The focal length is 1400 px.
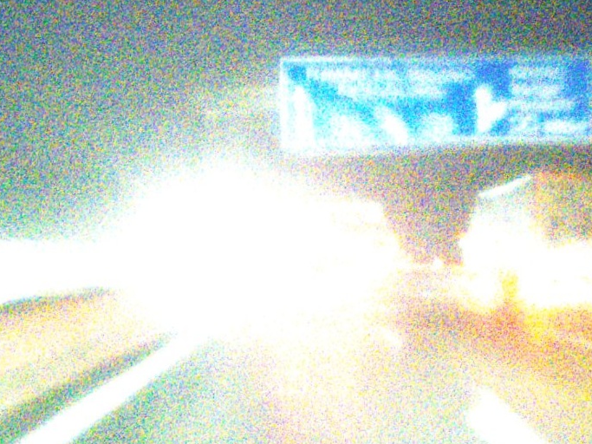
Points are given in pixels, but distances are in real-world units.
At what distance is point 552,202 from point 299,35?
69.8ft

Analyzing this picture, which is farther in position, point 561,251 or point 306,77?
point 306,77

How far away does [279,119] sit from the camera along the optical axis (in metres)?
57.8

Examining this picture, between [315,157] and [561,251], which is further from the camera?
[315,157]

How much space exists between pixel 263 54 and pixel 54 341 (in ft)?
132

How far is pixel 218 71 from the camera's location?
57.9 metres

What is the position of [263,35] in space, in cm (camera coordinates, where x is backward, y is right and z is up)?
(-5756, -131, 727)

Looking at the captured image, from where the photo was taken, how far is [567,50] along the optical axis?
5788 cm

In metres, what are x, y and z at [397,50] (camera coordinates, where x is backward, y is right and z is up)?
(-57.81, 4.19, 6.72)

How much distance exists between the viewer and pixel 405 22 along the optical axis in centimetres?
5758

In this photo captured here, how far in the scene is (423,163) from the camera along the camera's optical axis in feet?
190

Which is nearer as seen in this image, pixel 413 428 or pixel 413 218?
pixel 413 428

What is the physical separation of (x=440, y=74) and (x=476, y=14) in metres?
2.77

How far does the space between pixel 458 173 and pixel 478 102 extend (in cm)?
287

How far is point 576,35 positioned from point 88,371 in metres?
42.0

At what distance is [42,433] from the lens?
1238 centimetres

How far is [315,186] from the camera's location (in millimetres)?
57912

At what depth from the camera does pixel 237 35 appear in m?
57.6

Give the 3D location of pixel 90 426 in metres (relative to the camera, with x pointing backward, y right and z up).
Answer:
(-13.58, -1.99, -1.88)

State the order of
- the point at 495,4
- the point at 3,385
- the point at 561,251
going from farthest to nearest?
the point at 495,4, the point at 561,251, the point at 3,385

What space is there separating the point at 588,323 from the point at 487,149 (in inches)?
779

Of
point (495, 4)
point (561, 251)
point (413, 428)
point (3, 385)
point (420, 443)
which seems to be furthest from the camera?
point (495, 4)

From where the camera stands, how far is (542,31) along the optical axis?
189 ft
